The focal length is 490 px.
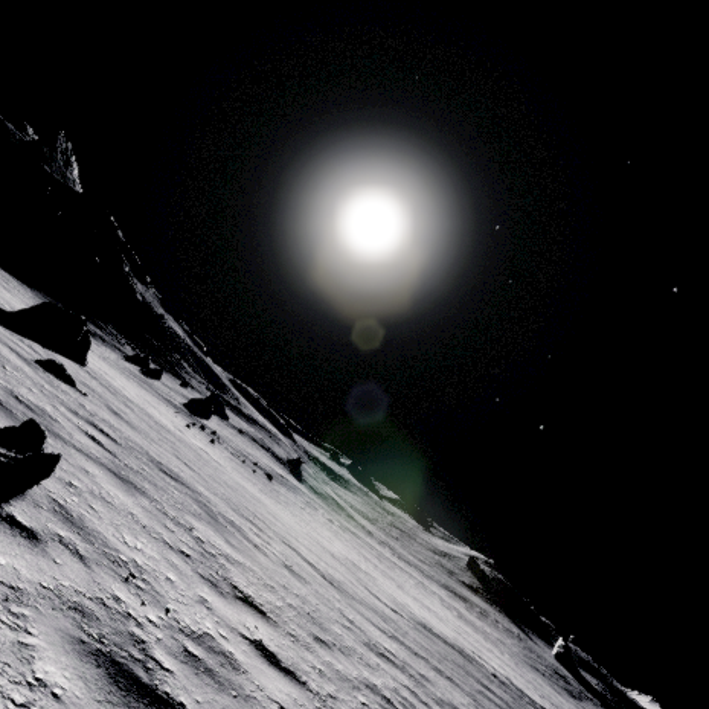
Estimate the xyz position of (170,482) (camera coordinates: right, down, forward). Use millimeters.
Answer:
(-2976, 2098, 7923)

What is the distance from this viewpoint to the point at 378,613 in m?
11.9

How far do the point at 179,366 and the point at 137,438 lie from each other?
48282 millimetres

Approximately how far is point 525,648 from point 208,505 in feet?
194

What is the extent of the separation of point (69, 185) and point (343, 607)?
77607 millimetres

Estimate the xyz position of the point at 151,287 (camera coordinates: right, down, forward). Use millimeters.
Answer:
(-31880, -10292, 78040)

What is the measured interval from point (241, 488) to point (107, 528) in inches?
464

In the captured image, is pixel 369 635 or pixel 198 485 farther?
pixel 198 485

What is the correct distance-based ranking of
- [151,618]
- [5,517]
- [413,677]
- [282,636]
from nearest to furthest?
[5,517] → [151,618] → [282,636] → [413,677]

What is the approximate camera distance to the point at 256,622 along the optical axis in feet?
15.1

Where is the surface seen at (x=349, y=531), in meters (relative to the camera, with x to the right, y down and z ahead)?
(-0.28, 11.60, 31.47)

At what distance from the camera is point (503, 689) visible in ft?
52.3

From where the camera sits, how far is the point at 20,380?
21.9 ft

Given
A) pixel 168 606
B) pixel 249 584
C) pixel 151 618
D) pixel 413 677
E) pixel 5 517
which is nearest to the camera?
pixel 5 517

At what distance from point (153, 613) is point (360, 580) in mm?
13754

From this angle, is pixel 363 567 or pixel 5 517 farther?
pixel 363 567

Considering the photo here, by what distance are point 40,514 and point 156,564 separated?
3.62 ft

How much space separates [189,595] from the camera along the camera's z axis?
3.94 metres

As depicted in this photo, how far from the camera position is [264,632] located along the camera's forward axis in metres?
4.51

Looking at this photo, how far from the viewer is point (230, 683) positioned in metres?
3.05

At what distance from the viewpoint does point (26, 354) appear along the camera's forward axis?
914 cm

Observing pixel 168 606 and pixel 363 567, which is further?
pixel 363 567

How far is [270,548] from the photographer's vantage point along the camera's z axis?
368 inches
